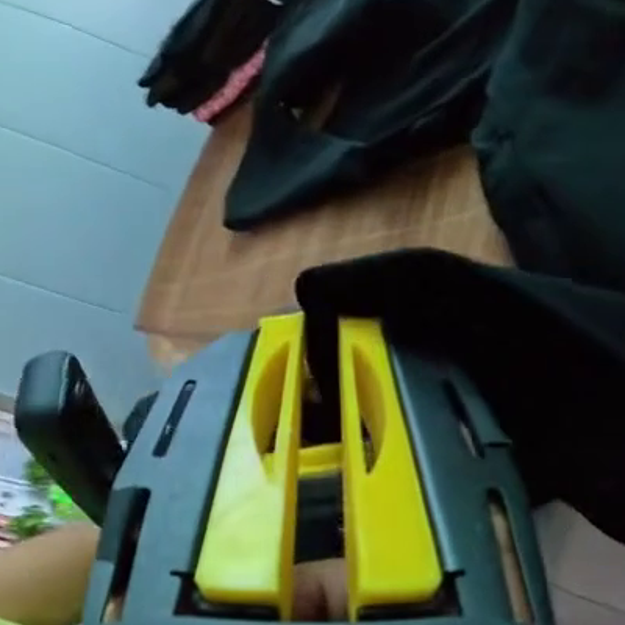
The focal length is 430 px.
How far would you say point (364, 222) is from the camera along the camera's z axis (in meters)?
0.388

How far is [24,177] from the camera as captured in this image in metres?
1.434

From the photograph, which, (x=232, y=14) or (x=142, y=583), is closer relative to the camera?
(x=142, y=583)

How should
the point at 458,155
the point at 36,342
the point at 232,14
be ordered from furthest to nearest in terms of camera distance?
the point at 36,342, the point at 232,14, the point at 458,155

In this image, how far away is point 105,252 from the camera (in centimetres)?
162.8

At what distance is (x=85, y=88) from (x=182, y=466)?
1.950 m

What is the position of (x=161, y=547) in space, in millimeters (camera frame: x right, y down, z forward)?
(-25, 38, 62)

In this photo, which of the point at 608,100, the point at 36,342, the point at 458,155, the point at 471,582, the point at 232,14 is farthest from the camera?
the point at 36,342

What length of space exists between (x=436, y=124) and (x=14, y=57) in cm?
187.3

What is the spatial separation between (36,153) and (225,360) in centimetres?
182.5

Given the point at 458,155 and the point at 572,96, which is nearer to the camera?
the point at 572,96

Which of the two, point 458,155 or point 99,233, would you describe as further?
point 99,233

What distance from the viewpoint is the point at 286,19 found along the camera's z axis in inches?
24.60

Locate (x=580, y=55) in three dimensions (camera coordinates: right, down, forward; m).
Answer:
(0.159, -0.158, 0.209)

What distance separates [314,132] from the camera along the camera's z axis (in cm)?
53.5

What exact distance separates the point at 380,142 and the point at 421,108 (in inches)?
1.94

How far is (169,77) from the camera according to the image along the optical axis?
3.184 feet

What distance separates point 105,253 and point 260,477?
177.6 cm

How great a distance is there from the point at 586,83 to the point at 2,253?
5.898ft

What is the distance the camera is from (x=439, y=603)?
2.24 inches

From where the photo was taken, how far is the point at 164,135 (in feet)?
5.634

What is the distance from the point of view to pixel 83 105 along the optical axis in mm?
1530

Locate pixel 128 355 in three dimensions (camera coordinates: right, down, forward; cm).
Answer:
(-75.4, 16.7, 169.4)
